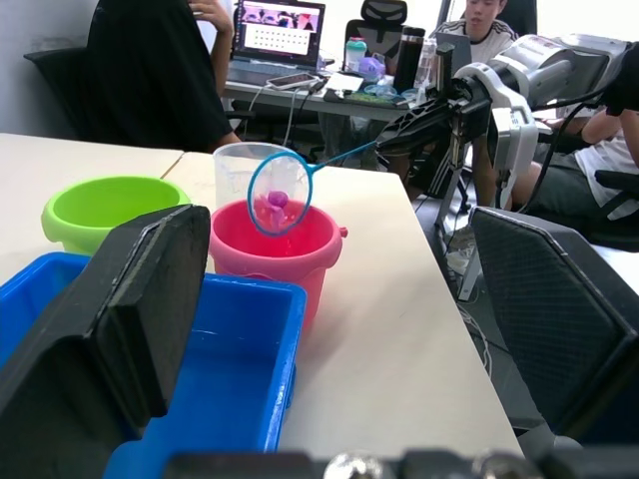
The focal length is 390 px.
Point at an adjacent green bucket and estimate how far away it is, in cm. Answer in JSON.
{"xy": [81, 215], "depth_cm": 34.4}
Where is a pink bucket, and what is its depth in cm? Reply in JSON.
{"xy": [254, 259], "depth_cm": 27.6}
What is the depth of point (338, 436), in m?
0.25
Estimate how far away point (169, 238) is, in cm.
7.1
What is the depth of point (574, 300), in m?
0.06
